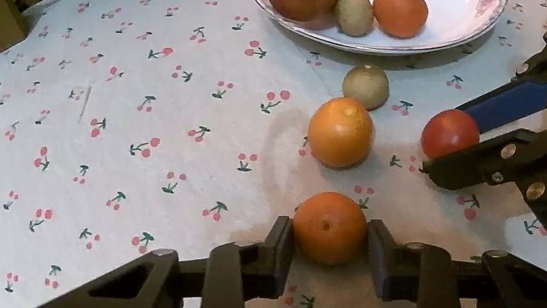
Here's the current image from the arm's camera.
(1) Pretend the robot grabs the orange at [330, 229] and brings it to the dark red tomato at [453, 130]. Does the gripper carry it left or right in the frame?
Solution: Right.
(2) Does the orange at [330, 229] measure over 0.5 inches across? Return a boolean.
Solution: True
(3) Picture-wise, does getting the orange at [330, 229] to the dark red tomato at [453, 130] require moving it down or up?
Solution: Up.
